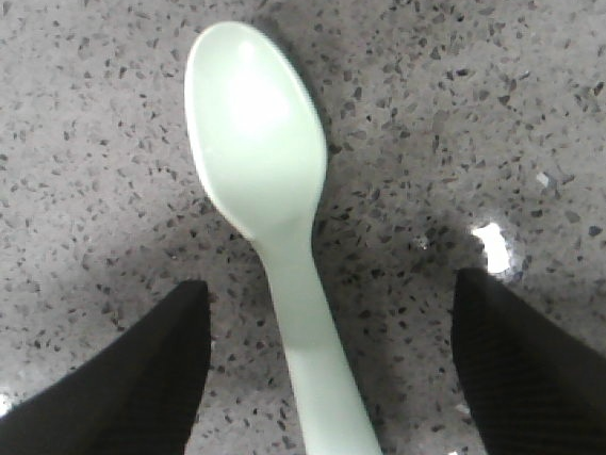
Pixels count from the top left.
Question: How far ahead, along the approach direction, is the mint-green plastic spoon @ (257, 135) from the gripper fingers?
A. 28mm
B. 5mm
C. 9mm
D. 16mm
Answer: A. 28mm

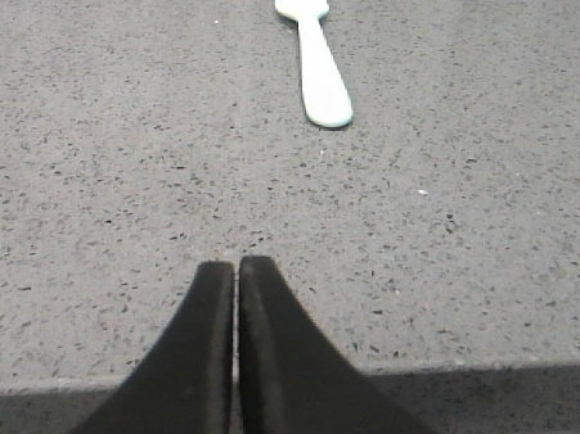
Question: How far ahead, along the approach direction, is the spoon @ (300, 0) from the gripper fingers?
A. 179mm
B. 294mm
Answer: B. 294mm

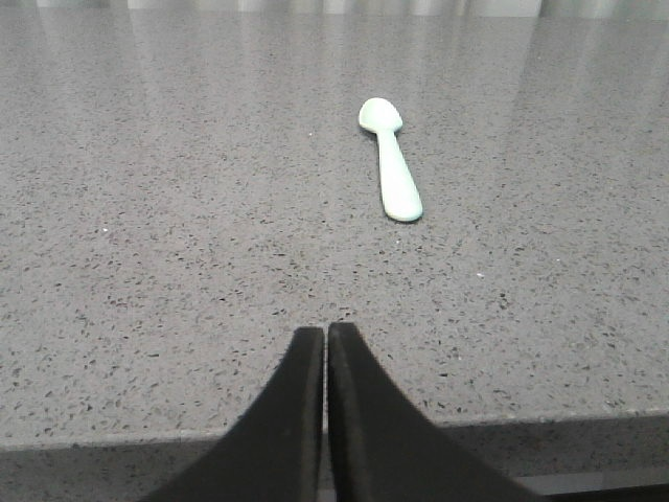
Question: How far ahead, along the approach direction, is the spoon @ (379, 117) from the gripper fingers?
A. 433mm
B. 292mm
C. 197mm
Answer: B. 292mm

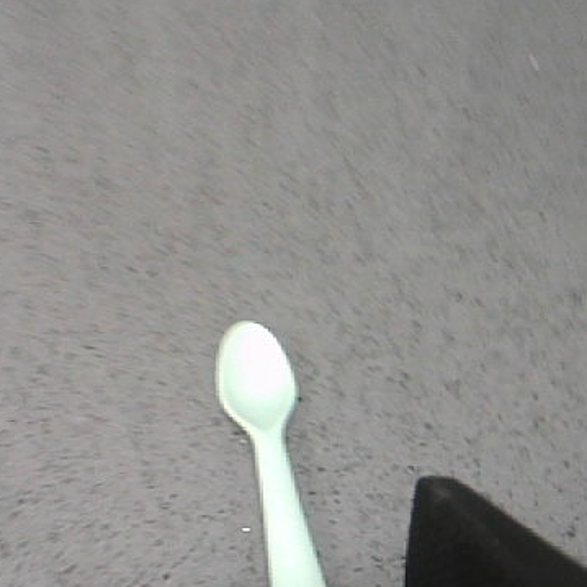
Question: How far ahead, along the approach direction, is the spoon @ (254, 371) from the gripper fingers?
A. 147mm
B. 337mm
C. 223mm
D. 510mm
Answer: C. 223mm

